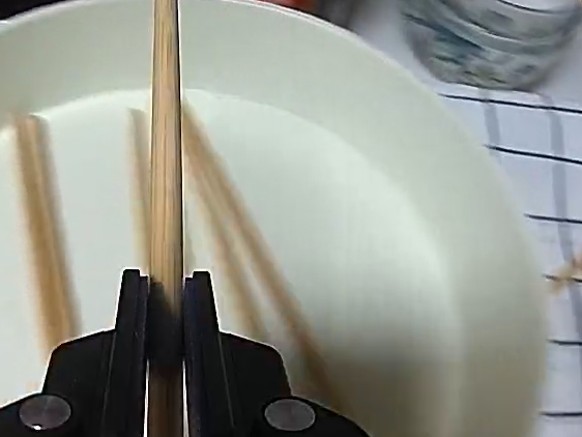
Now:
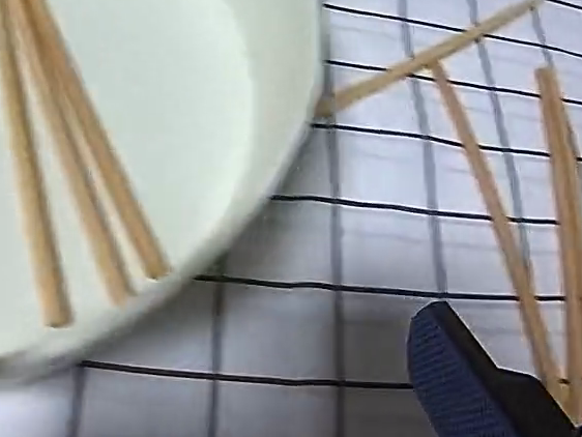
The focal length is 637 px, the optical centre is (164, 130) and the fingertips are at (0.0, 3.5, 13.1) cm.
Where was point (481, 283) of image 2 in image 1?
out of view
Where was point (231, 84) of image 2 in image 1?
[440, 316]
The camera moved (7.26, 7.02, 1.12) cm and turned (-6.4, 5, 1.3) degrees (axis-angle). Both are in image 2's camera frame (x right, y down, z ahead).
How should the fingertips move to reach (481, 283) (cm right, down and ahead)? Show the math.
Match in image 1: out of view, so can't triangulate
Depth ≈ 24.3 cm
Right of the camera ≈ 13.5 cm
Down from the camera ≈ 6.6 cm
Offset = (right, down, depth) − fingertips = (13.5, 6.6, 24.3) − (0.0, 3.5, 13.1) = (13.5, 3.1, 11.2) cm
Between the fingers? no
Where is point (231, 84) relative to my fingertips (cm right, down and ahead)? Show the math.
Match in image 1: (440, 316)
Lens distortion: too large to triangulate
Depth ≈ 26.5 cm
Right of the camera = (x − centre x) × depth ÷ focal length = (231 − 164) × 26.5 ÷ 637 = 2.8 cm
Down from the camera = (y − centre y) × depth ÷ focal length = (84 − 130) × 26.5 ÷ 637 = -1.9 cm
Offset = (right, down, depth) − fingertips = (2.8, -1.9, 26.5) − (0.0, 3.5, 13.1) = (2.8, -5.4, 13.4) cm
Between the fingers? no
